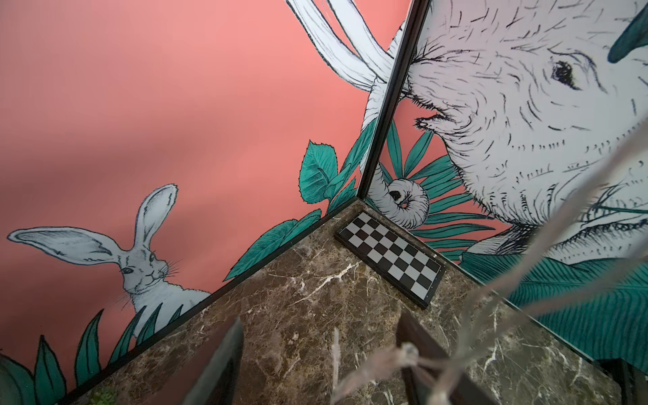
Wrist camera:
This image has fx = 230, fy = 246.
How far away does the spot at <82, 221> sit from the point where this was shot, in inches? 11 in
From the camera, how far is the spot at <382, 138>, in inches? 29 in
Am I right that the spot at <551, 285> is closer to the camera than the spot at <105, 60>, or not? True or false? False
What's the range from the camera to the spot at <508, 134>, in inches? 20 in
